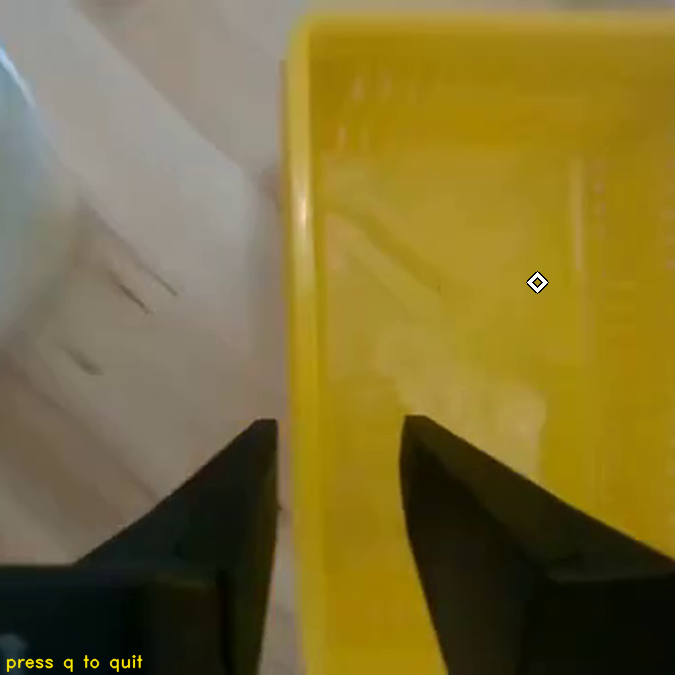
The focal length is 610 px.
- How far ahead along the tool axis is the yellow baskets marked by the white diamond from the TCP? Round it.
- Roughly 10 centimetres
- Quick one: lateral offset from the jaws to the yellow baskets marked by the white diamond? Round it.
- Right by 8 centimetres
